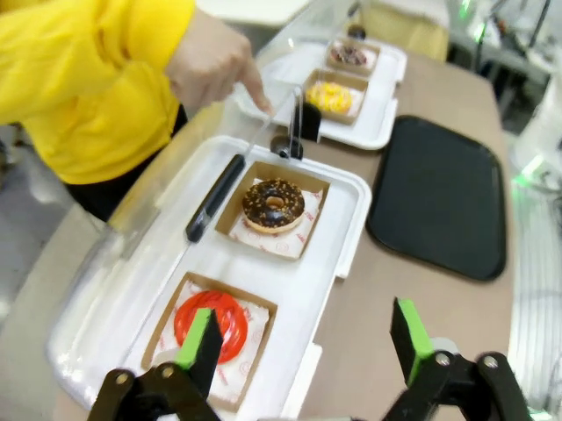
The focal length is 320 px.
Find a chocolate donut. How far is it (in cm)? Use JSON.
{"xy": [274, 202], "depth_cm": 47.7}
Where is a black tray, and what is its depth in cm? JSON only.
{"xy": [437, 210], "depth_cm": 50.5}
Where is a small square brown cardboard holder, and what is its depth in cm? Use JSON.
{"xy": [209, 284], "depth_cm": 40.0}
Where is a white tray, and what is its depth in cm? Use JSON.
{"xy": [102, 332], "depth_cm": 24.8}
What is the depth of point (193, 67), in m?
0.253
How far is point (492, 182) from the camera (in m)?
0.551
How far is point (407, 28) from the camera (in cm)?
119.4
